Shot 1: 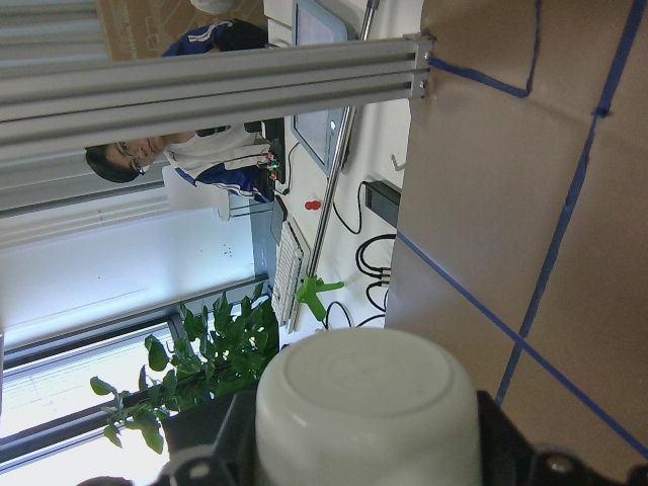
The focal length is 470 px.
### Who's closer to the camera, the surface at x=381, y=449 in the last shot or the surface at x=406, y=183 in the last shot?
the surface at x=381, y=449 in the last shot

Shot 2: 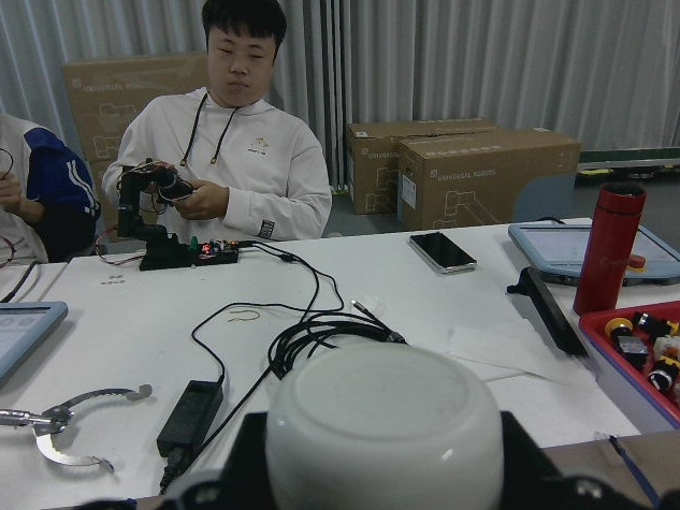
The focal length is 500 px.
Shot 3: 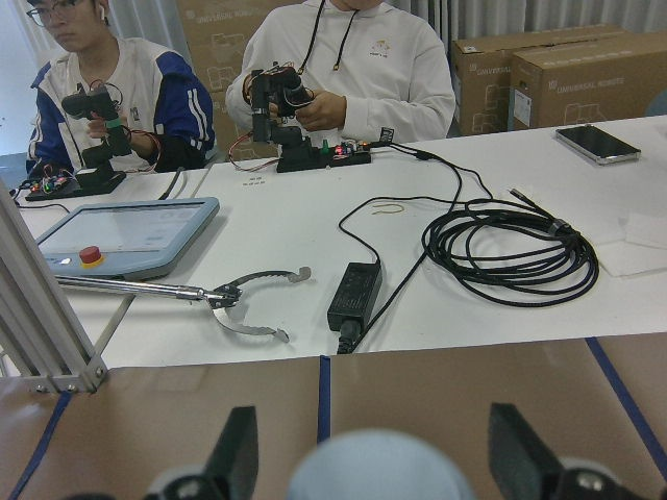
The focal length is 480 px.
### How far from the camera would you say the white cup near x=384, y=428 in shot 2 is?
approximately 10.8 cm

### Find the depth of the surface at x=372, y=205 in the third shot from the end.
approximately 82.3 cm

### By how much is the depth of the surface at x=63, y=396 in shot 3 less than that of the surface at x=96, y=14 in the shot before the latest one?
228.5 cm

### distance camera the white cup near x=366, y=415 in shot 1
approximately 10.4 cm

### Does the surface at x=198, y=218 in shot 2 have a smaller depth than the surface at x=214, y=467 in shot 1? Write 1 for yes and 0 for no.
0

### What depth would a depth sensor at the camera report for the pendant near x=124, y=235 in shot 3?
approximately 79.6 cm

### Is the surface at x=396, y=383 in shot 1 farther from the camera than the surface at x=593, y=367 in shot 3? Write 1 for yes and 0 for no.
0

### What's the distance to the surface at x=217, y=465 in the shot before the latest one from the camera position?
approximately 59.0 cm

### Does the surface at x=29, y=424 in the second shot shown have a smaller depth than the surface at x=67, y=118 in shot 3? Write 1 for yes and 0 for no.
1

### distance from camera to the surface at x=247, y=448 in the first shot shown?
approximately 12.5 cm

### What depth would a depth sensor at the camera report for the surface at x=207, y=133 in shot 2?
approximately 130.6 cm

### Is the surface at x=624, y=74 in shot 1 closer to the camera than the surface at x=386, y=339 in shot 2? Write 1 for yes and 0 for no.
1

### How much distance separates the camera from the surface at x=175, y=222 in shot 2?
approximately 124.4 cm

